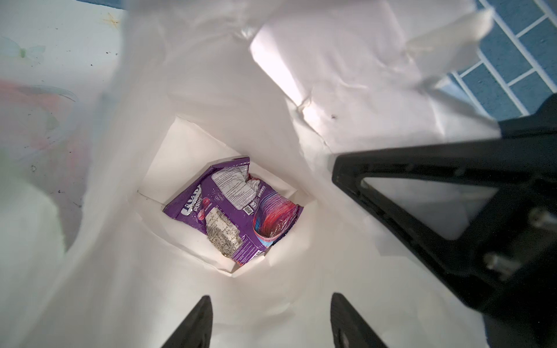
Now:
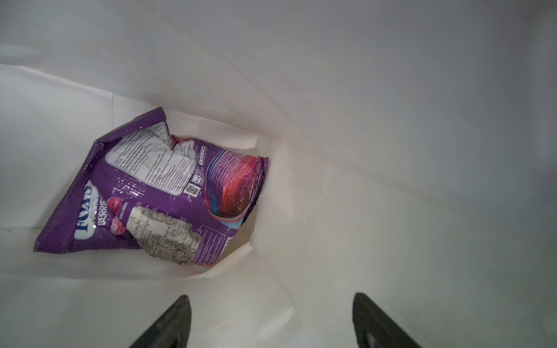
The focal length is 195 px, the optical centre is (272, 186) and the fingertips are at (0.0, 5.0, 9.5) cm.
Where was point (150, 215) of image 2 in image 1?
[220, 215]
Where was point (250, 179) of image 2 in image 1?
[285, 217]
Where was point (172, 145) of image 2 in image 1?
[247, 179]
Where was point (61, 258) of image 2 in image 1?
[168, 222]
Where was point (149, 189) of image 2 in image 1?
[225, 200]
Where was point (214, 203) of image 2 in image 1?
[258, 223]
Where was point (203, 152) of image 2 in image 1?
[263, 189]
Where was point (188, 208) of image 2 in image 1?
[241, 220]
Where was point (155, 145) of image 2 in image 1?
[237, 177]
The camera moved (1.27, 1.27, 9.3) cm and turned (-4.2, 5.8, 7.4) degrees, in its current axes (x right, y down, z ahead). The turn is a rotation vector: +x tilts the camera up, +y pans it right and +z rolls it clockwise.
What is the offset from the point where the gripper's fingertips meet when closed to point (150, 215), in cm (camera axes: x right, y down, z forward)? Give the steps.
Match in image 1: (220, 215)
Lens distortion: small
Corrected for the turn = (220, 215) rotated by (4.2, -5.8, -7.4) degrees = (202, 209)
Parallax in x = 202 − 150 = 52 px
Pixels from centre = 202 − 272 = -70 px
Depth = (focal length × move right − pixels from centre × move ahead) ÷ parallax = (195 × 1.27 − (-70) × 9.3) ÷ 52 = (247.65 − (-651)) ÷ 52 = 898.65 ÷ 52 = 17.3 cm
Right of the camera ≈ -10.8 cm
Down from the camera ≈ 2.4 cm
Offset = (right, down, depth) − fingertips = (-10.8, 2.4, 17.3) − (0.0, 5.0, 9.5) = (-10.8, -2.6, 7.8) cm
Between the fingers? no
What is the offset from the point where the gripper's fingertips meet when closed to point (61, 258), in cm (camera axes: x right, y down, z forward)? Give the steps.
Match in image 1: (168, 222)
Lens distortion: small
Corrected for the turn = (168, 222) rotated by (4.2, -5.8, -7.4) degrees = (148, 224)
Parallax in x = 148 − 61 = 87 px
Pixels from centre = 148 − 272 = -124 px
Depth = (focal length × move right − pixels from centre × move ahead) ÷ parallax = (195 × 1.27 − (-124) × 9.3) ÷ 87 = (247.65 − (-1153.2)) ÷ 87 = 1400.85 ÷ 87 = 16.1 cm
Right of the camera ≈ -17.5 cm
Down from the camera ≈ 5.6 cm
Offset = (right, down, depth) − fingertips = (-17.5, 5.6, 16.1) − (0.0, 5.0, 9.5) = (-17.5, 0.6, 6.6) cm
Between the fingers? no
